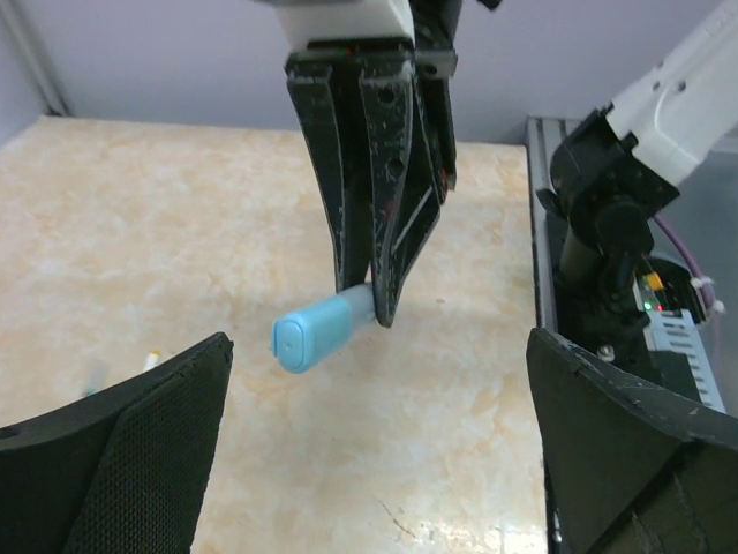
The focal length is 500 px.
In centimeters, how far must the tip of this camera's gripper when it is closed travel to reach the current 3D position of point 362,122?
12.5

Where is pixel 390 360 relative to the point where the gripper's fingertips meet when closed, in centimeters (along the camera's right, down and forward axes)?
(1.4, 5.0, 26.2)

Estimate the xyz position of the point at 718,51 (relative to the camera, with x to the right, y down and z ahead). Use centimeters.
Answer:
(21.2, -13.6, 29.2)

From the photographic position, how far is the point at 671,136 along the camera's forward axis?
32.0cm

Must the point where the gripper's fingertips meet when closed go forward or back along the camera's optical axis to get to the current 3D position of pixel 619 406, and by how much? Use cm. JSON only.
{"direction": "back", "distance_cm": 6.0}

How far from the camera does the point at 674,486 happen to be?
0.239 ft

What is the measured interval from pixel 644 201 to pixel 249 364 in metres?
0.33

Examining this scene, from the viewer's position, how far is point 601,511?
0.10 meters

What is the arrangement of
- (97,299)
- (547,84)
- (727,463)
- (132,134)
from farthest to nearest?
(132,134) > (547,84) > (97,299) > (727,463)

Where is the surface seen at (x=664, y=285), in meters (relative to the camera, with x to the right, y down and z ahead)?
(0.276, 0.008, 0.456)

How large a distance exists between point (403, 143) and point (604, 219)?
7.85 inches

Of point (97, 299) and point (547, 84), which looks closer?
point (97, 299)

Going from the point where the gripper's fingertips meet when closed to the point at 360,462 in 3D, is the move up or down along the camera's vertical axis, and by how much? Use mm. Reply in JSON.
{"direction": "down", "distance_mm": 111}

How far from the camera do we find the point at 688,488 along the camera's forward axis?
0.227 feet

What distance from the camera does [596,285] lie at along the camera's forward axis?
41.3 centimetres

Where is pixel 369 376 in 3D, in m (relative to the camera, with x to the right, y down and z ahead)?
(0.001, 0.080, 0.401)

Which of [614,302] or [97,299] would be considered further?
[97,299]

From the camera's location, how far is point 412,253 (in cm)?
27.5

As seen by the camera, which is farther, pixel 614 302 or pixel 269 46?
pixel 269 46

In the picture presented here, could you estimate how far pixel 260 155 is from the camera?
645 mm

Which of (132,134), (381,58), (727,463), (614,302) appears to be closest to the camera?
(727,463)

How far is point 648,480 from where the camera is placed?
80 mm

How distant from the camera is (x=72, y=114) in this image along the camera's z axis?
81.6 cm

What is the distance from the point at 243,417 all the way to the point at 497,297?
0.796 ft

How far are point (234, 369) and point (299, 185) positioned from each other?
262 millimetres

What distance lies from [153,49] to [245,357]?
1.728ft

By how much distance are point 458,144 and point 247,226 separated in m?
0.29
